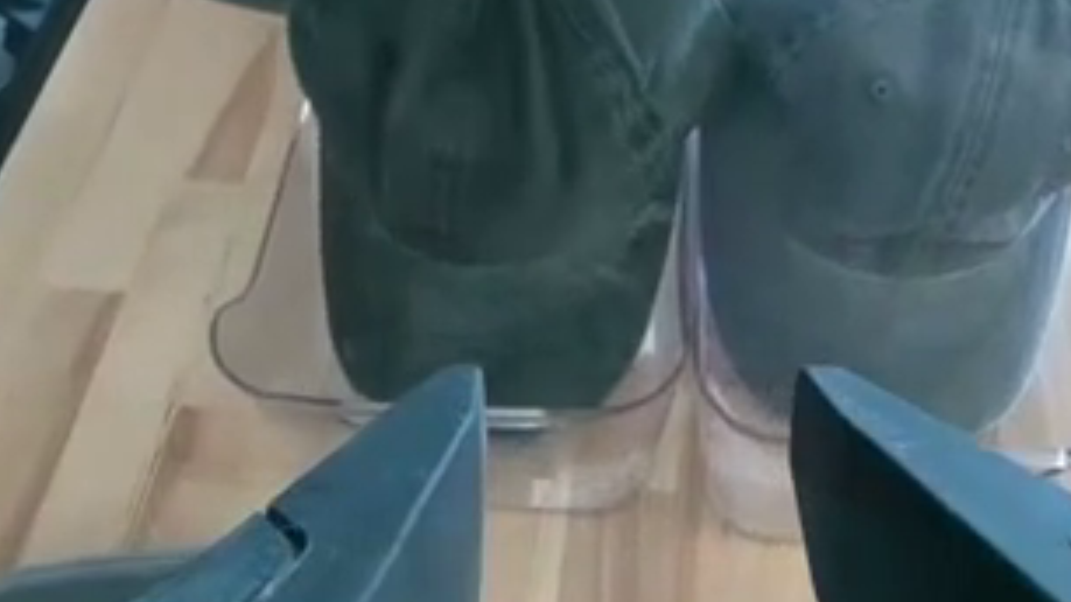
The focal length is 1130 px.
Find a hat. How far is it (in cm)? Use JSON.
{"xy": [974, 54], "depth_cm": 38.2}
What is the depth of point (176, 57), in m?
0.647
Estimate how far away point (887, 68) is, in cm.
39.0
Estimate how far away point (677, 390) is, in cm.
49.7
